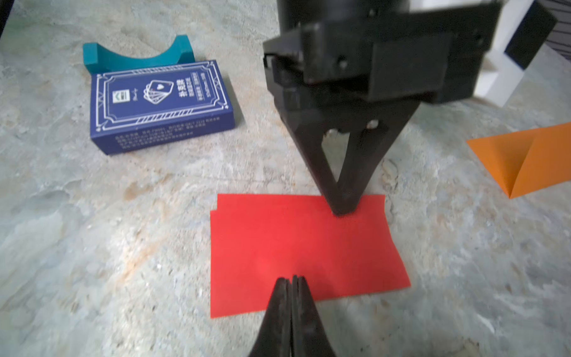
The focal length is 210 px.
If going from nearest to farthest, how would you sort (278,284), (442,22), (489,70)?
(442,22) → (278,284) → (489,70)

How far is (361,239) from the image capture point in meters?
0.145

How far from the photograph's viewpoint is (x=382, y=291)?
13.1 centimetres

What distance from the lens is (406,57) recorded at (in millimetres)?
62

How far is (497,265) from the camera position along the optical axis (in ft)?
0.494

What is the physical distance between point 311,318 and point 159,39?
267mm

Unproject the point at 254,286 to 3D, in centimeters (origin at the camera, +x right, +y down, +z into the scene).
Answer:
(-1.8, 5.8, 12.4)

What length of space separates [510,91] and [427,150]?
80 mm

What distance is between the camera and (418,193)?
0.169 m

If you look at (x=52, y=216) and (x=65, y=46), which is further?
(x=65, y=46)

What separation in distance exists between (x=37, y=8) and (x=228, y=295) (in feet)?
1.058

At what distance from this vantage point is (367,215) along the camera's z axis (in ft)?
0.502

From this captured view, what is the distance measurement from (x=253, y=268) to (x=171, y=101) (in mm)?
124

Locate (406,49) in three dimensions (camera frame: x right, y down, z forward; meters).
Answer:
(0.035, -0.035, 0.061)

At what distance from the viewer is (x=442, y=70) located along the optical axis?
6.6cm

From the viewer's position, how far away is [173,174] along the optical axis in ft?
0.494

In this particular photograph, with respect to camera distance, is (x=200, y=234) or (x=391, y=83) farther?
(x=200, y=234)

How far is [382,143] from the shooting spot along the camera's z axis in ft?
0.364

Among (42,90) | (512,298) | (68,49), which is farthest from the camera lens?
(68,49)

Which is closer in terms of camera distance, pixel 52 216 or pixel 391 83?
pixel 391 83

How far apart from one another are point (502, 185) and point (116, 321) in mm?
295

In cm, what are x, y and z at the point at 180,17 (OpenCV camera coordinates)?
(-12.0, -17.2, 23.9)

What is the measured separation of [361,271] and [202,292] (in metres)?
0.095
